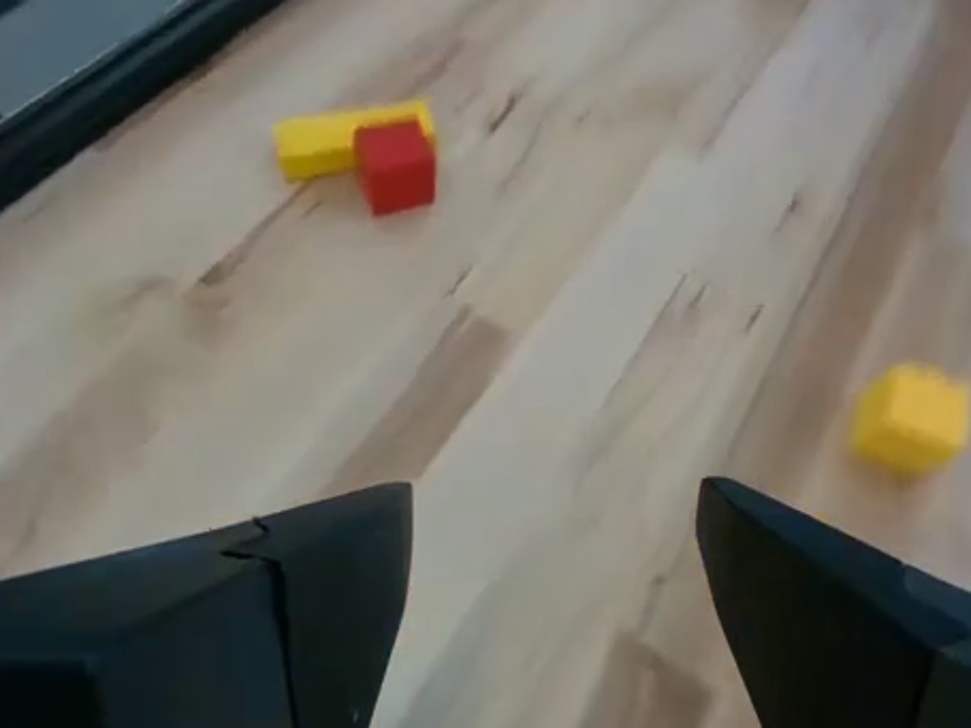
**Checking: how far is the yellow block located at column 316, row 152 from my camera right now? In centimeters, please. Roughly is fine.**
roughly 32 cm

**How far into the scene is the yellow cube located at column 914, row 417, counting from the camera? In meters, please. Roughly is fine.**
roughly 0.27 m

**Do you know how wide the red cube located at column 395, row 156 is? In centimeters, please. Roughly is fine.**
roughly 3 cm

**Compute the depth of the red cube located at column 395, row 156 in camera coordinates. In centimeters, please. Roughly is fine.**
roughly 31 cm

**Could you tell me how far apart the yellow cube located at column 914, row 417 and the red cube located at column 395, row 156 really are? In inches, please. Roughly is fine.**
roughly 9 in

